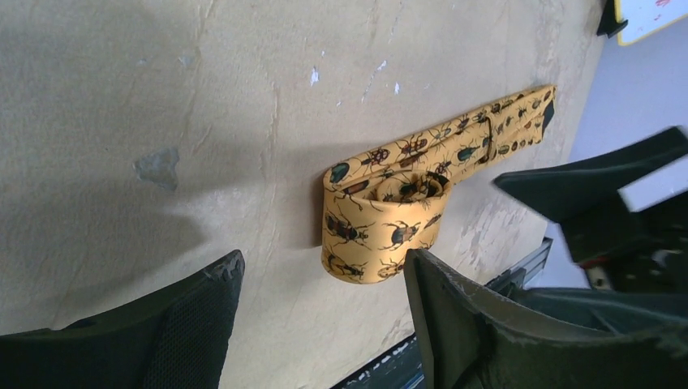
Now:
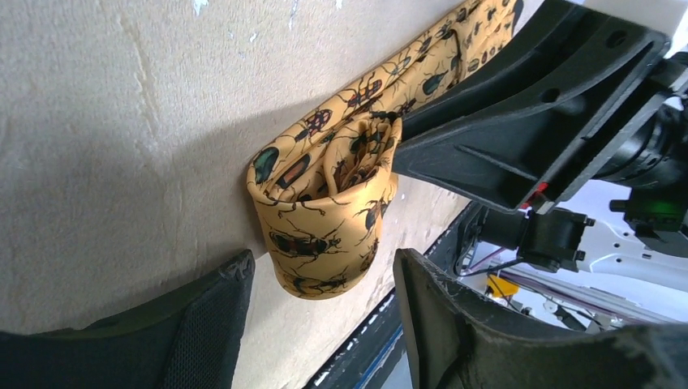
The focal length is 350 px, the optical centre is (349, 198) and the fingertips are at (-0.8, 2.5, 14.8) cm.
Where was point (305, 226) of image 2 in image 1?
[347, 213]
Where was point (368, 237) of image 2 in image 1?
[392, 251]
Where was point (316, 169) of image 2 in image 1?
[370, 190]
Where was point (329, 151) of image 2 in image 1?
[383, 184]
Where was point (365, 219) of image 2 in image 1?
[392, 233]
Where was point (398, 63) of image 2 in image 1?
[441, 131]
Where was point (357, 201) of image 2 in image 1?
[390, 213]
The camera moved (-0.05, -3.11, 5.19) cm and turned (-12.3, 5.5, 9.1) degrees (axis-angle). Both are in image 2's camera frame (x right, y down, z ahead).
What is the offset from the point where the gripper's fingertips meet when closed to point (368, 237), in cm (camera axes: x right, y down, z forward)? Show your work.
In image 1: (392, 251)
Lens distortion: small
Without the rotation = (392, 251) rotated by (12.3, -5.5, -9.1) degrees = (360, 171)
Disparity in y = 171 - 237 = -66 px
Pixels from centre = 171 - 198 = -27 px
Depth = (focal length * move down - pixels from centre * move ahead) / disparity = (350 * (-3.11) - (-27) * 5.19) / (-66) = (-1088.5 - (-140.13)) / (-66) = -948.37 / (-66) = 14.4 cm
Right of the camera = (x - centre x) * depth / focal length = (368 - 349) * 14.4 / 350 = 0.8 cm
Down from the camera = (y - centre y) * depth / focal length = (237 - 198) * 14.4 / 350 = 1.6 cm
Offset = (right, down, depth) - fingertips = (0.8, 1.6, 14.4) - (-0.8, 2.5, 14.8) = (1.6, -0.9, -0.4) cm
Would the fingertips close on that exact spot? yes
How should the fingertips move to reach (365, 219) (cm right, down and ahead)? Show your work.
In image 1: (392, 233)
Lens distortion: small
Without the rotation = (392, 233) rotated by (12.3, -5.5, -9.1) degrees = (357, 153)
Disparity in y = 153 - 219 = -66 px
Pixels from centre = 153 - 198 = -45 px
Depth = (focal length * move down - pixels from centre * move ahead) / disparity = (350 * (-3.11) - (-45) * 5.19) / (-66) = (-1088.5 - (-233.55)) / (-66) = -854.95 / (-66) = 13.0 cm
Right of the camera = (x - centre x) * depth / focal length = (365 - 349) * 13.0 / 350 = 0.6 cm
Down from the camera = (y - centre y) * depth / focal length = (219 - 198) * 13.0 / 350 = 0.8 cm
Offset = (right, down, depth) - fingertips = (0.6, 0.8, 13.0) - (-0.8, 2.5, 14.8) = (1.4, -1.7, -1.8) cm
Would the fingertips close on that exact spot? no
